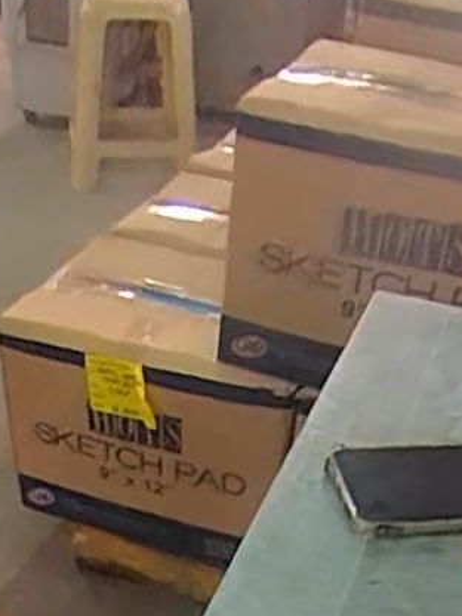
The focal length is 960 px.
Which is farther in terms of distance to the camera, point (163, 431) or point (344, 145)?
point (163, 431)

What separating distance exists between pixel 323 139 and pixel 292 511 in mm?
703

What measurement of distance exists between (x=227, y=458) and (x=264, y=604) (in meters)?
0.953

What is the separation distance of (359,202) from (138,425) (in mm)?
509

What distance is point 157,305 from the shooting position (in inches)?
62.41

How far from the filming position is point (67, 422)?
5.077 feet

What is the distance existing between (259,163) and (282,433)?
0.386 meters

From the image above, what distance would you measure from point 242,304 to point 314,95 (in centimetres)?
30.5

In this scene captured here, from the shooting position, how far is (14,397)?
62.79 inches

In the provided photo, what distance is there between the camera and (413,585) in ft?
1.709

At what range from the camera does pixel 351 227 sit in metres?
1.230

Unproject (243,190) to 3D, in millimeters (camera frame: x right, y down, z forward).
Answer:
(16, -152, 1294)

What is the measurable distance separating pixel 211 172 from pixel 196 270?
581mm

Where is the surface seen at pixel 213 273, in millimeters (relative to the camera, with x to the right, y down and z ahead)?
(-30, -57, 1669)

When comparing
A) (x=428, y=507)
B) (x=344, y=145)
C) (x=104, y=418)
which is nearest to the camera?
(x=428, y=507)

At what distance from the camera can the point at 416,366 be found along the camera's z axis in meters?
0.743

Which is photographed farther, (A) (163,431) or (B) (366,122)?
(A) (163,431)

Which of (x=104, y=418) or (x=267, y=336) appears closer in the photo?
(x=267, y=336)

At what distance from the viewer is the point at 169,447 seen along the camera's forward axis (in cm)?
147.9

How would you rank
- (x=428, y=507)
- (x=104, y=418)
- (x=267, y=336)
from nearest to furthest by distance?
(x=428, y=507) → (x=267, y=336) → (x=104, y=418)

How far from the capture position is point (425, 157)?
1.183m

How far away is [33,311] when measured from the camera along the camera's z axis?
1535 millimetres

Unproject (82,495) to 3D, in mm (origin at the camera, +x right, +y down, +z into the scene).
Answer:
(-250, 313, 1574)
